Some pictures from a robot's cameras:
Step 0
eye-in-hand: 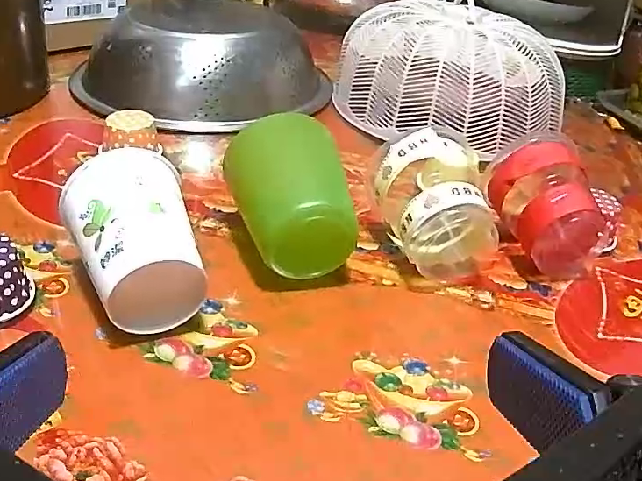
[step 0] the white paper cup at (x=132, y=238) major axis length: 10.0 centimeters
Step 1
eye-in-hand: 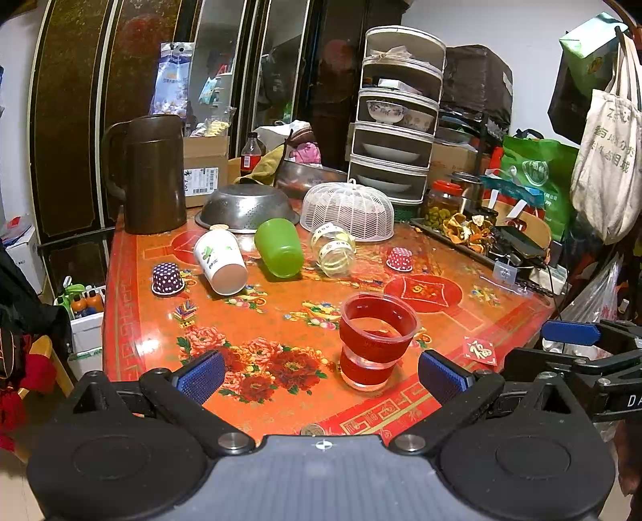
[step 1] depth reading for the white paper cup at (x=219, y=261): 36.7 centimeters
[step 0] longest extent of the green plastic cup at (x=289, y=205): 10.0 centimeters
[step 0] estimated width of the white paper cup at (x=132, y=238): 5.7 centimeters
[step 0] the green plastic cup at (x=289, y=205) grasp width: 6.3 centimeters
